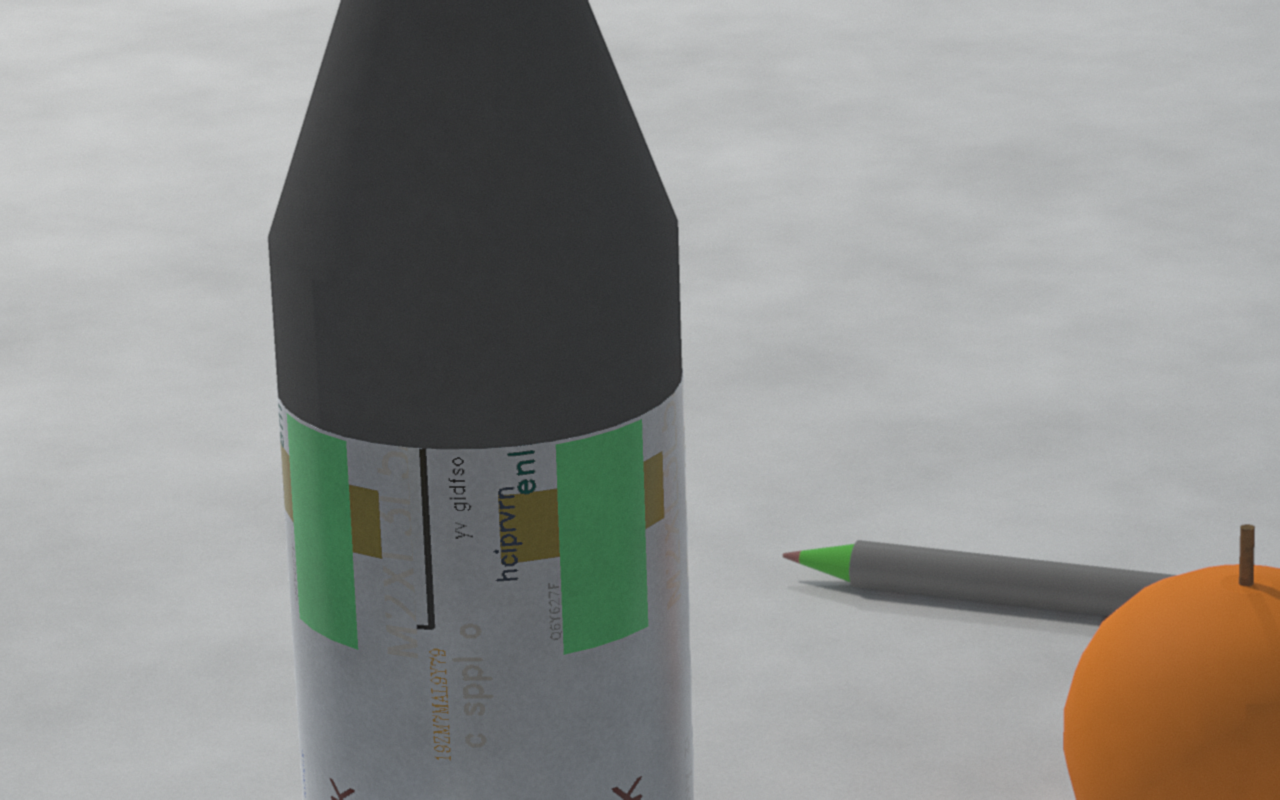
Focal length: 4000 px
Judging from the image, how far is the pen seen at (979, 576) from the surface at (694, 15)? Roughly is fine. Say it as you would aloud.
forty-seven centimetres
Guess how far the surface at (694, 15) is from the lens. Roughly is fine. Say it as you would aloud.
one hundred twenty-four centimetres
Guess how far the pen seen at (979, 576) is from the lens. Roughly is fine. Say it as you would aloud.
seventy-nine centimetres
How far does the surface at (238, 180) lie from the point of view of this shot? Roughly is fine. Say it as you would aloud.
one hundred nine centimetres
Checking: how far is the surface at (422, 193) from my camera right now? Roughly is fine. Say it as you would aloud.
fifty-six centimetres
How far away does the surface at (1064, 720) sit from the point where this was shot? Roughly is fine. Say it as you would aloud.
sixty-seven centimetres
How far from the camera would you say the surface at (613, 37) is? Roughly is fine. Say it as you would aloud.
one hundred twenty-two centimetres
